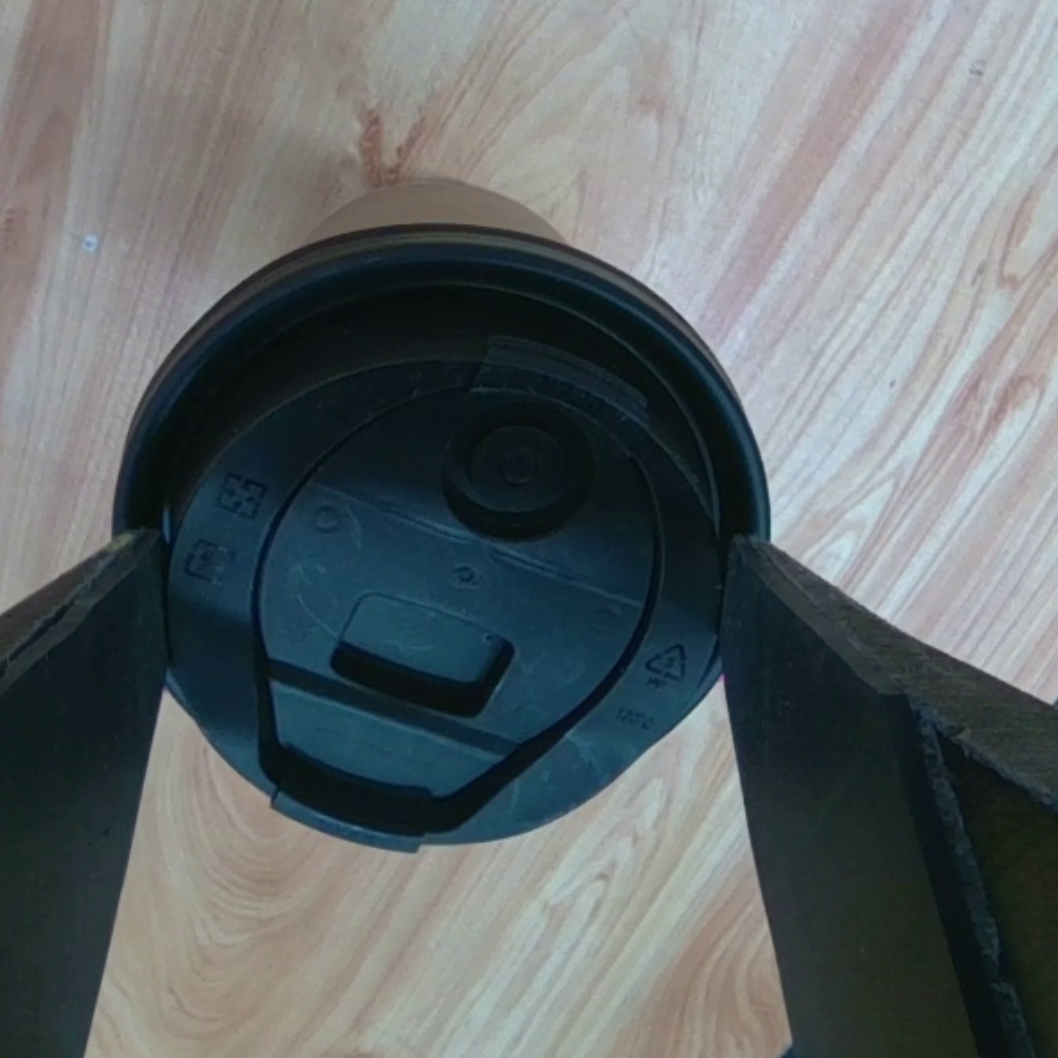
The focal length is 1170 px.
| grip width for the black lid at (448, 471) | 3.2 inches |
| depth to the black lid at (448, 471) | 5.5 inches |
